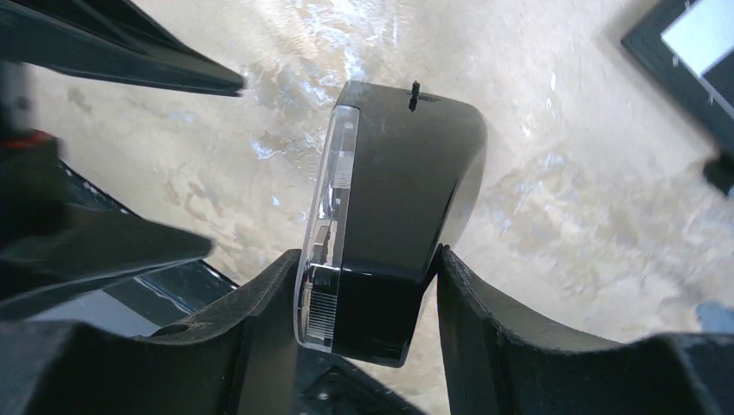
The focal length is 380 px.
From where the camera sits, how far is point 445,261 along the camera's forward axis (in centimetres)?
12.9

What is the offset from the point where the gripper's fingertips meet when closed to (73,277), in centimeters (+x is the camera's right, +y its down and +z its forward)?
(-12.8, 0.2, 1.2)

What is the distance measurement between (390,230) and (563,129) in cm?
19.9

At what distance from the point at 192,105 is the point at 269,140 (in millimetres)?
68

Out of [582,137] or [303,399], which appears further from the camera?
[303,399]

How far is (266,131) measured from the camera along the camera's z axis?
0.303m

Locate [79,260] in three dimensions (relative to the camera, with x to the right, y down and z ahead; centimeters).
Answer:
(-13.3, 2.2, 16.7)

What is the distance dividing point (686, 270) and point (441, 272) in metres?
0.292

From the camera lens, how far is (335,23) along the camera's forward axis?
0.853 feet

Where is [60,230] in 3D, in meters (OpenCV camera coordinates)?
(-0.150, 0.008, 0.177)

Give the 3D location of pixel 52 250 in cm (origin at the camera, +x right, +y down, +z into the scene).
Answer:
(-14.4, 1.7, 16.7)

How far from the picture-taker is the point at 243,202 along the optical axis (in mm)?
336

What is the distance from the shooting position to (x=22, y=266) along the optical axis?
156mm

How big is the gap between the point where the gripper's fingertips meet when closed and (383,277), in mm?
23

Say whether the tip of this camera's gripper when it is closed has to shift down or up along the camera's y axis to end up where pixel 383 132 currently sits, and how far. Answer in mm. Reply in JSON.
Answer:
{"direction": "up", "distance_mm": 66}

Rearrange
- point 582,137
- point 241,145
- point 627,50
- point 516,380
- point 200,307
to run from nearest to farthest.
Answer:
point 516,380
point 627,50
point 582,137
point 241,145
point 200,307

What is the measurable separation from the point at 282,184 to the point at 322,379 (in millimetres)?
232

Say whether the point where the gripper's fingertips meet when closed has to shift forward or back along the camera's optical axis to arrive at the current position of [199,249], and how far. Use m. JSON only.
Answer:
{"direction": "forward", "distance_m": 0.050}

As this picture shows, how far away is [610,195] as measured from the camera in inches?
11.30

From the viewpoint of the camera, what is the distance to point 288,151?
308 millimetres

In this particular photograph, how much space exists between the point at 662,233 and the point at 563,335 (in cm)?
29.6

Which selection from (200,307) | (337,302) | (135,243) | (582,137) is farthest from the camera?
(200,307)

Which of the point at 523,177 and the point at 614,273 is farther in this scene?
the point at 614,273

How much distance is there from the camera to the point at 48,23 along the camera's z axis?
0.110 meters

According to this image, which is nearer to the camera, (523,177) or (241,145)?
(523,177)

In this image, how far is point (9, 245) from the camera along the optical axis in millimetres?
162

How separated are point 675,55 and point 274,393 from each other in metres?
0.280
